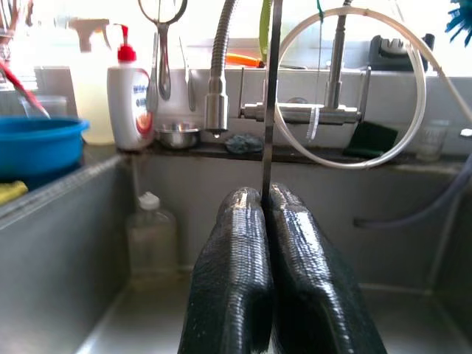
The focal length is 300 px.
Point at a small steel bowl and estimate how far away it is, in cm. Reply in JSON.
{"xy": [174, 136], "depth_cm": 48.6}
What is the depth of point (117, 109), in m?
0.457
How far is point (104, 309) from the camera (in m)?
0.425
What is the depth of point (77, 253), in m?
0.370
